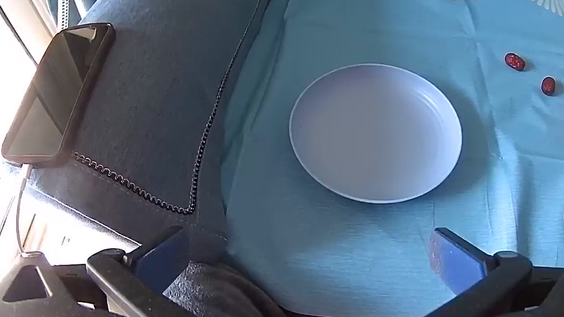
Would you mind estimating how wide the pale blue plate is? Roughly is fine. approximately 201mm
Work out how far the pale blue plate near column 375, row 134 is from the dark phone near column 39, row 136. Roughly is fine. approximately 358mm
